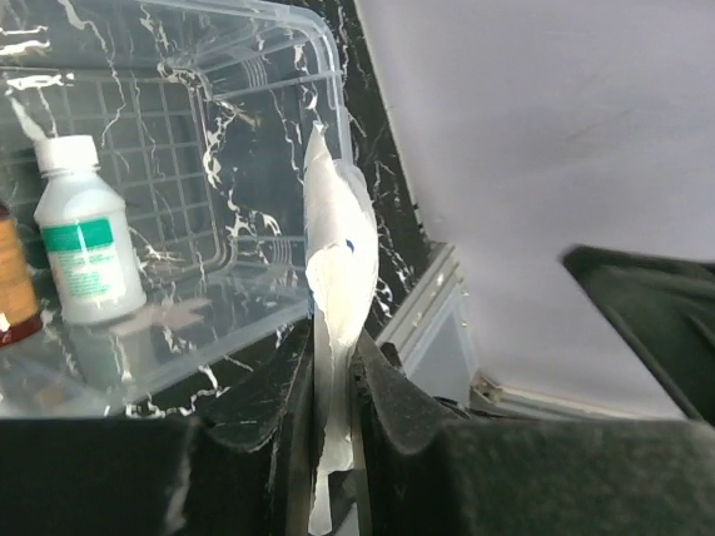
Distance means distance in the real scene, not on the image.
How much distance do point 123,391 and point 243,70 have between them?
217 millimetres

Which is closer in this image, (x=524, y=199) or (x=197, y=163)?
(x=197, y=163)

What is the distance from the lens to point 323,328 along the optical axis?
0.117 metres

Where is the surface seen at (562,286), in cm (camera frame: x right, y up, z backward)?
(26.1, -2.3, -63.5)

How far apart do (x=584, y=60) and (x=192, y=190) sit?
0.382 m

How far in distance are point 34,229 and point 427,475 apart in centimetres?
29.8

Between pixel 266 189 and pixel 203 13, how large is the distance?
7.91 inches

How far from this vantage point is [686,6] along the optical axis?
1.353ft

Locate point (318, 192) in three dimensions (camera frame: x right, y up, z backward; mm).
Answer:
(-11, 21, -136)

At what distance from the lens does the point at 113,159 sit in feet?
0.993

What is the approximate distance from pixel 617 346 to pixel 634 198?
0.217 m

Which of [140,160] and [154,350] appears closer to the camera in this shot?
[154,350]

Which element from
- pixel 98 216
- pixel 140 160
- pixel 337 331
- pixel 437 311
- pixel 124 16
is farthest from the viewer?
pixel 437 311

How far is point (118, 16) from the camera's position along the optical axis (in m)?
0.213

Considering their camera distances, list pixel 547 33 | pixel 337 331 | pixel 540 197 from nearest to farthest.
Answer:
pixel 337 331
pixel 547 33
pixel 540 197

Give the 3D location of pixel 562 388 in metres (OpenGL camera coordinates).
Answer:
(0.305, -0.180, -0.740)

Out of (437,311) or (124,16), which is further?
(437,311)

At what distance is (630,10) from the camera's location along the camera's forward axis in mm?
431

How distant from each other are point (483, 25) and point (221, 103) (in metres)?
0.289

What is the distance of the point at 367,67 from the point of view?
516 mm

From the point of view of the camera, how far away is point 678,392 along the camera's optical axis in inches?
7.55

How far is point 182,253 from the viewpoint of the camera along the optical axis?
34.8 centimetres

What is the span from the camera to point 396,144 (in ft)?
1.878
